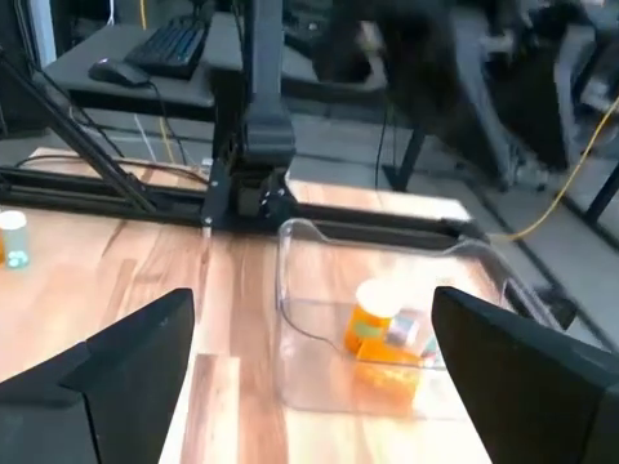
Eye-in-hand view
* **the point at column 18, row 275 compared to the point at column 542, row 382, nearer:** The point at column 542, row 382
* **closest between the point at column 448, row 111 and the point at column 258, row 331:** The point at column 448, row 111
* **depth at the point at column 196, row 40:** 104.7 cm
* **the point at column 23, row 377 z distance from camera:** 5.9 cm
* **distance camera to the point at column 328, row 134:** 323.4 cm
